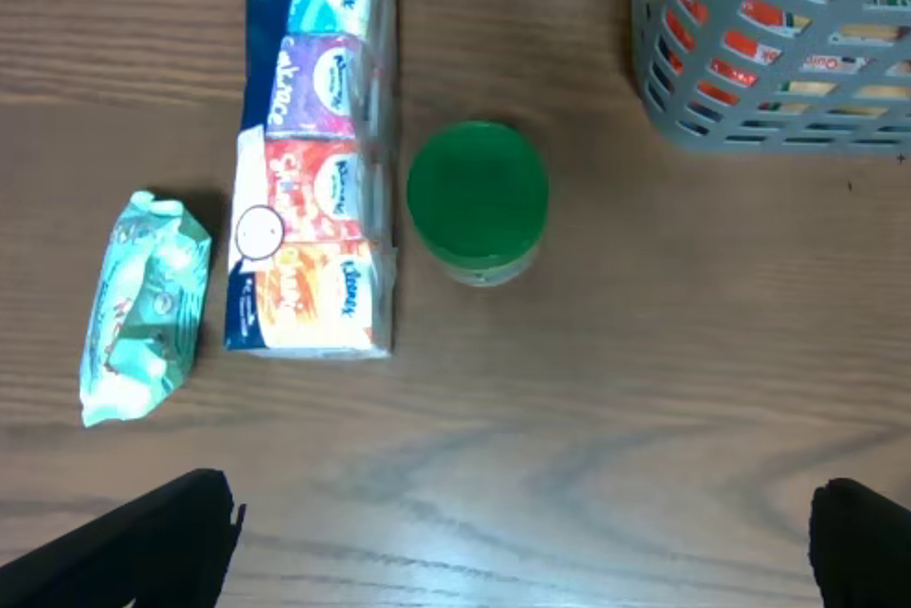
Physically, the small pale green packet is about 11.9 cm in length.
The round green-lidded jar lies at roughly 27.6 cm from the camera.
From the lens, the small pale green packet is about 30.8 cm away.
